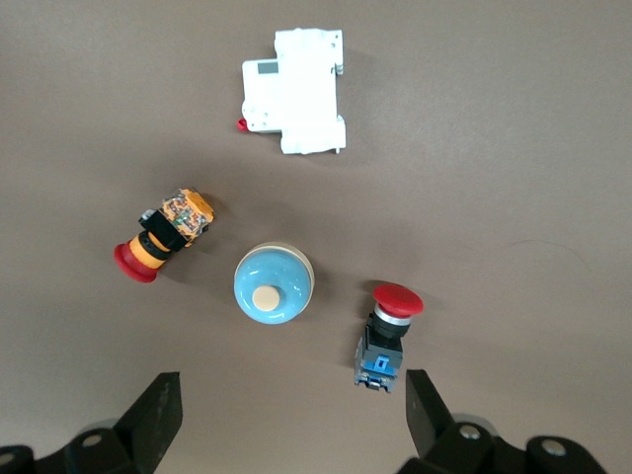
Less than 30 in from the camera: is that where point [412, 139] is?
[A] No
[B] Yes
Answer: B
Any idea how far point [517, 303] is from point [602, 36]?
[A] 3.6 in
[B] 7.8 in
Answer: B
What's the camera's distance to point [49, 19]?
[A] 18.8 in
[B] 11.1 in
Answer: B
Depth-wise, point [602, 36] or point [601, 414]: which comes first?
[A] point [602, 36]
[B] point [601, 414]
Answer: A
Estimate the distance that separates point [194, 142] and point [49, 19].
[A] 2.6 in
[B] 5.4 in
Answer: B
